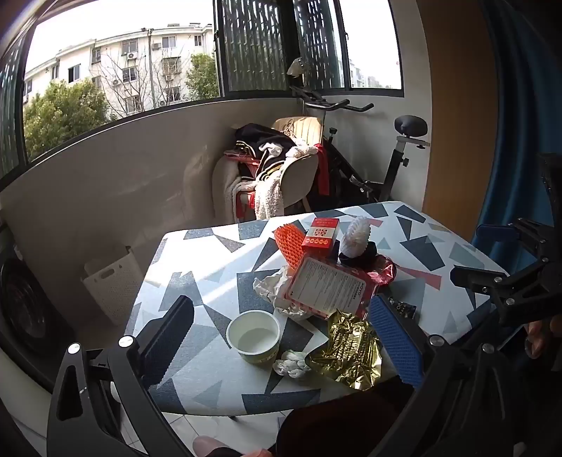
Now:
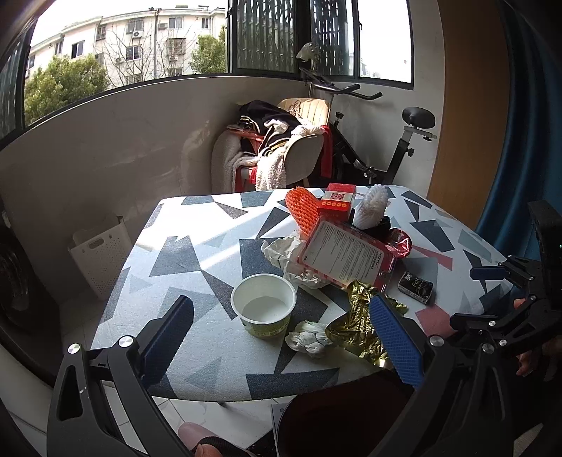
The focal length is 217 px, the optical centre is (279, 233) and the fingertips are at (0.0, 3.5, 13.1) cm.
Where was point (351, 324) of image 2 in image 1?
[329, 352]
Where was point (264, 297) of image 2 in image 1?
[257, 329]
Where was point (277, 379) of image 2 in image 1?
[267, 398]
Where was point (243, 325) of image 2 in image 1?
[239, 354]
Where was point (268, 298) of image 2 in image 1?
[260, 329]
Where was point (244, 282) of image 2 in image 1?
[238, 317]
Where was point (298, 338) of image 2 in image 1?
[282, 365]
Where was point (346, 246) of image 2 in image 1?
[329, 280]
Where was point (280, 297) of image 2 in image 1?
[270, 329]
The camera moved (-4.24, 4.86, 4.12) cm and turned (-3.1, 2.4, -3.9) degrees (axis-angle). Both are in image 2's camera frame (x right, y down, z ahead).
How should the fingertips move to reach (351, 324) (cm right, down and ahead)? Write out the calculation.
Same point in image 1: (329, 352)
Lens distortion: noticeable, but triangulation still works here
With the camera's turn undone = (329, 352) rotated by (3.1, -2.4, 3.9) degrees = (311, 339)
Shift in x = 311 − 351 = -40 px
Pixels from centre = 311 − 279 = 32 px
Depth = (focal length × move right − pixels from centre × move ahead) ÷ shift = (217 × (-4.24) − 32 × 4.12) ÷ (-40) = (-920.08 − 131.84) ÷ (-40) = -1051.92 ÷ (-40) = 26.3 cm
Right of the camera ≈ 9.6 cm
Down from the camera ≈ 12.2 cm
Offset = (right, down, depth) − fingertips = (9.6, 12.2, 26.3) − (0.0, 3.5, 13.1) = (9.6, 8.7, 13.2) cm
Between the fingers? no
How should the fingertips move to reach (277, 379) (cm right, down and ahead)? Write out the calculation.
Same point in image 1: (267, 398)
Lens distortion: too large to triangulate
Estimated depth ≈ 22.6 cm
Right of the camera ≈ -0.3 cm
Down from the camera ≈ 18.1 cm
Offset = (right, down, depth) − fingertips = (-0.3, 18.1, 22.6) − (0.0, 3.5, 13.1) = (-0.3, 14.6, 9.5) cm
Between the fingers? no
